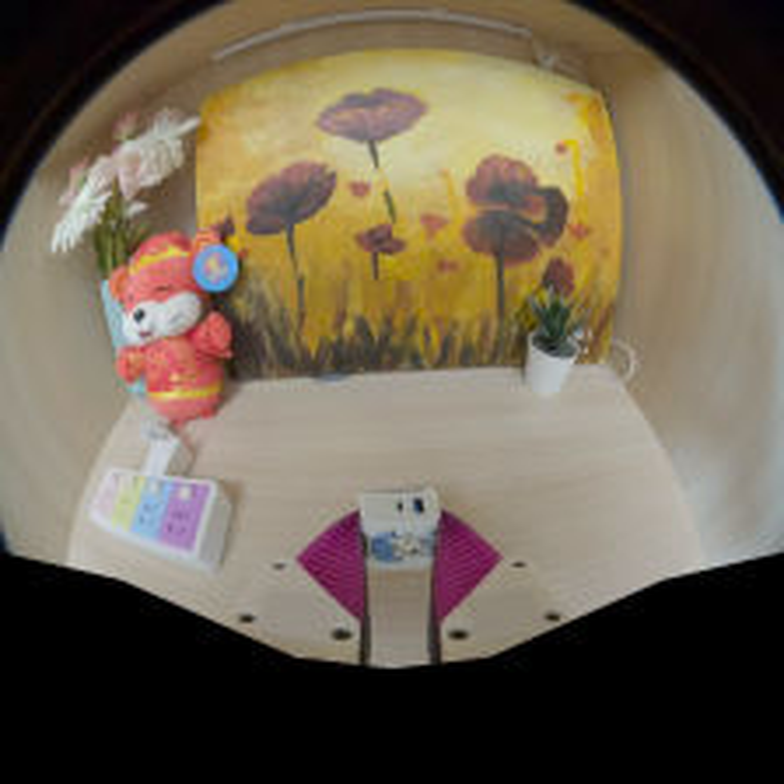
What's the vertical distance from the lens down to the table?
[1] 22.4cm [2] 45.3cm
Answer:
1
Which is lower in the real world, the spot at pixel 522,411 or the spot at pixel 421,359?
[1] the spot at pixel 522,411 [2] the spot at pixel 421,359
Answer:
1
